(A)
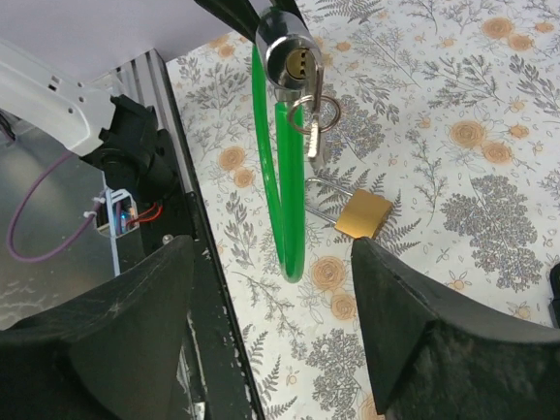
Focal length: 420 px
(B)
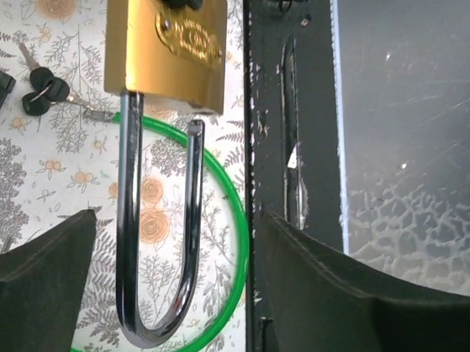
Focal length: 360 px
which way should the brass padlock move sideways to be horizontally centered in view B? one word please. Right.
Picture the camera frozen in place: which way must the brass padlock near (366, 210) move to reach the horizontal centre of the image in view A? Left.
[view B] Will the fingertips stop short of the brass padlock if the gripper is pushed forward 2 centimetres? Nope.
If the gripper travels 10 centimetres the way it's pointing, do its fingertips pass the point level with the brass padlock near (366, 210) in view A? Nope.
